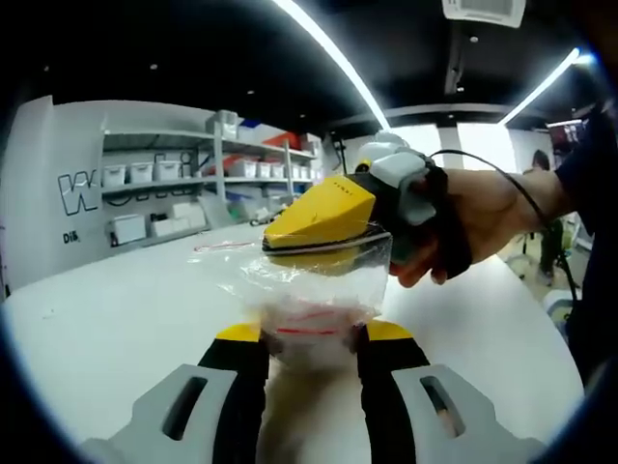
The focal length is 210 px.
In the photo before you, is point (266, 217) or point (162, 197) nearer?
point (266, 217)

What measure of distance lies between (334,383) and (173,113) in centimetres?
335.8

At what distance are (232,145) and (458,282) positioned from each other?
9.875ft

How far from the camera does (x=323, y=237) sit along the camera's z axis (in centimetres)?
8.8

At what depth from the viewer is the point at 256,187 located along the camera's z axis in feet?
11.078

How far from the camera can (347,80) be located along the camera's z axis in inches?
112.64

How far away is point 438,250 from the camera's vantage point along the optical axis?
0.454 feet

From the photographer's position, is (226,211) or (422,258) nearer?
(422,258)

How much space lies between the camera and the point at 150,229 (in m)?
1.968

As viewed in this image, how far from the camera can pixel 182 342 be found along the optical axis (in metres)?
0.143

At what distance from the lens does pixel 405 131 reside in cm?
440.5

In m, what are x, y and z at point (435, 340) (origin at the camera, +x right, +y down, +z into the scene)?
(0.094, 0.083, 0.120)

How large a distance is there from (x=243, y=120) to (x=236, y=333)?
3.912 meters

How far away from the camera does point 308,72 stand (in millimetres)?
2553

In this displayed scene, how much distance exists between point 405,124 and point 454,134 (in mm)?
1340

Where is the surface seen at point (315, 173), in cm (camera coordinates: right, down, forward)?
(3.5, -136.1, 455.6)
